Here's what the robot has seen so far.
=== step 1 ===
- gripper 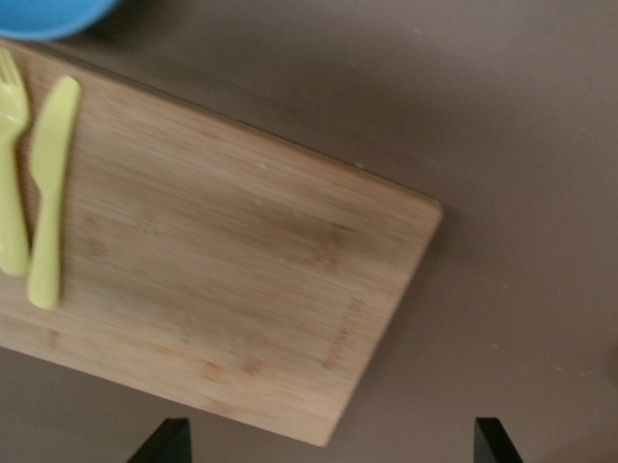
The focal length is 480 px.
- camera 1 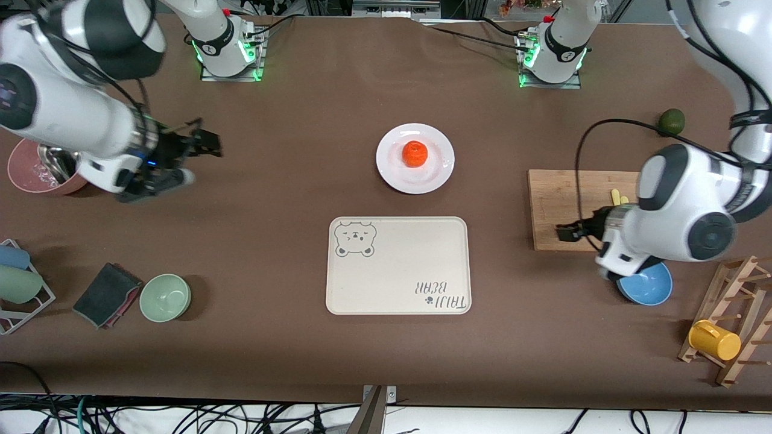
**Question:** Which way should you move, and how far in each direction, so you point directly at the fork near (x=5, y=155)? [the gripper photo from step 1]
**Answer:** 21.3 cm to the left and 10.6 cm up, roughly.

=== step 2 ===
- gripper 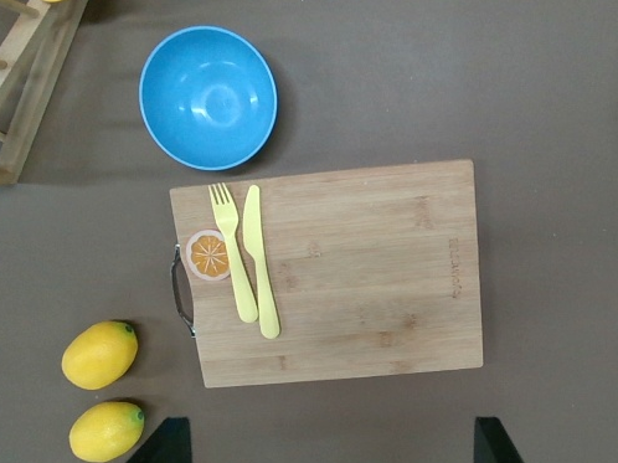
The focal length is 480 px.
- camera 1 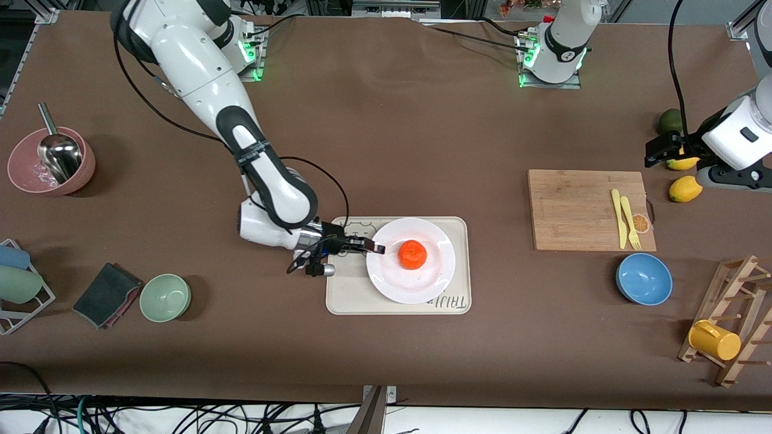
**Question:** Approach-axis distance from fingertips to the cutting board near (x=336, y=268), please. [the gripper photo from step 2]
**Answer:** 37.4 cm or so.

